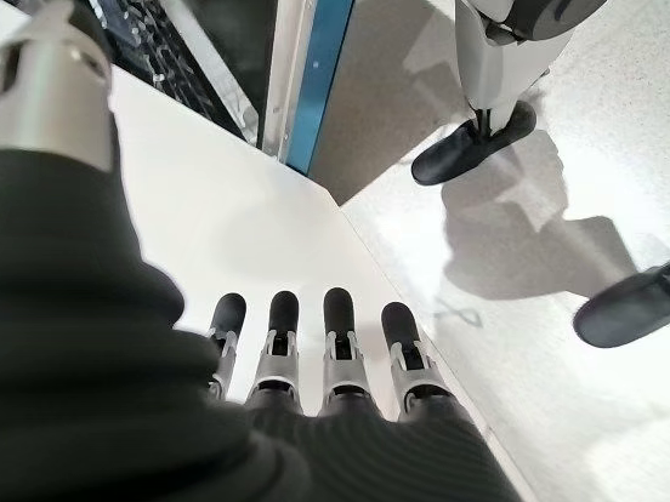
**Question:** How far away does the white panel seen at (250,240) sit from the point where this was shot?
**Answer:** About 295 mm.

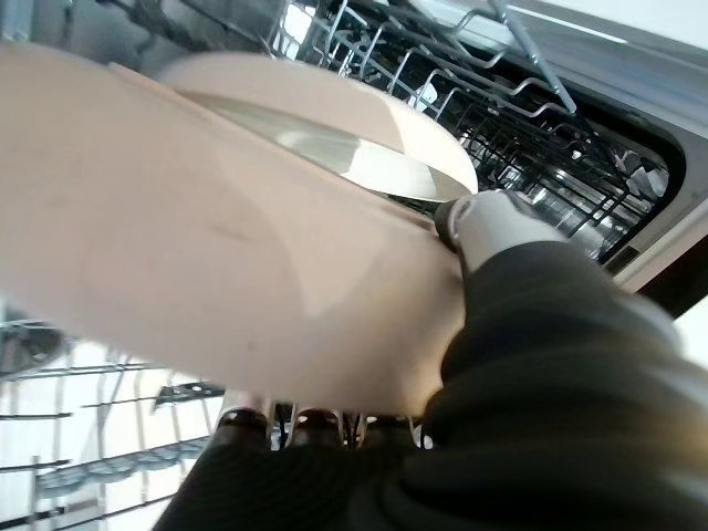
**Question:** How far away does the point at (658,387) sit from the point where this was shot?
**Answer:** About 41 mm.

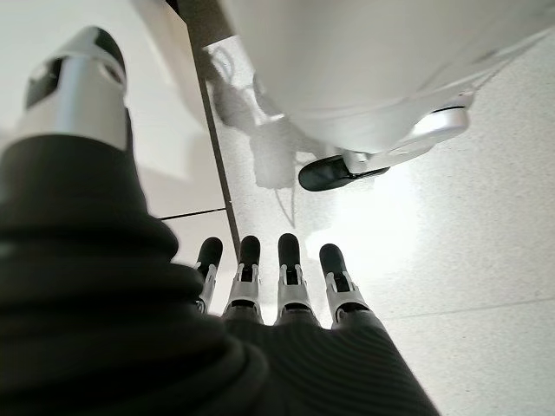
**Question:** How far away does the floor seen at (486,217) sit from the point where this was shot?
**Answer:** About 506 mm.

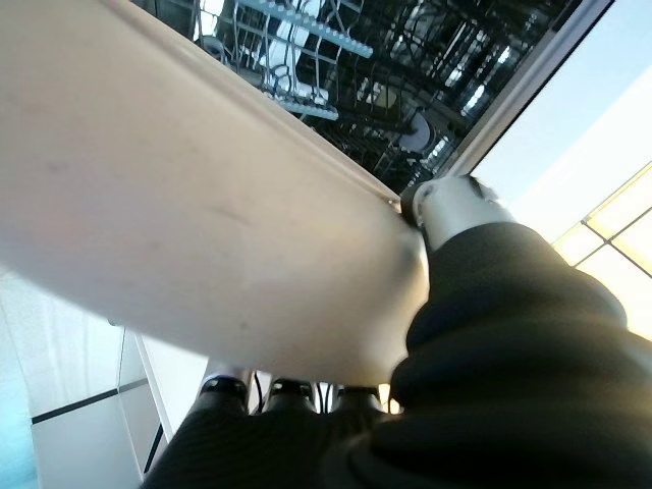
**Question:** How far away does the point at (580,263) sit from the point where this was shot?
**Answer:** About 665 mm.

